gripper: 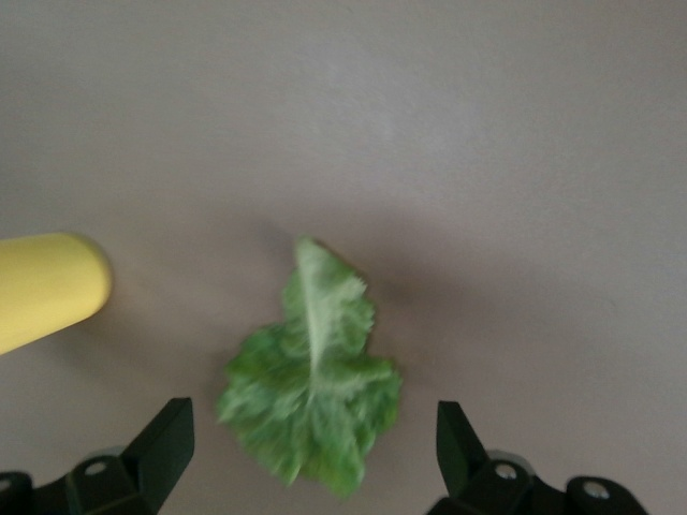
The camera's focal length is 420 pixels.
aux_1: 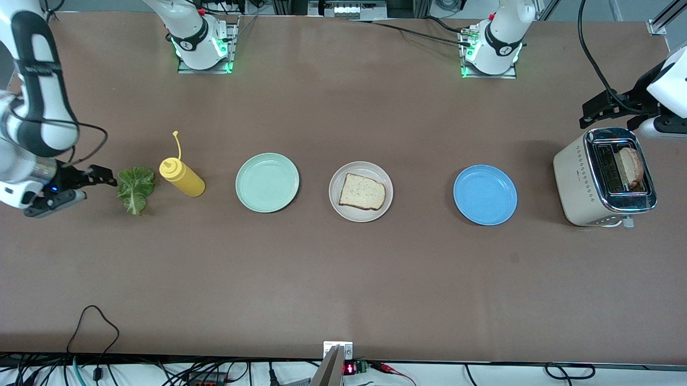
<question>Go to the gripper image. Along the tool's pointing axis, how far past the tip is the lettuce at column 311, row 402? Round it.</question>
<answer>4 inches</answer>
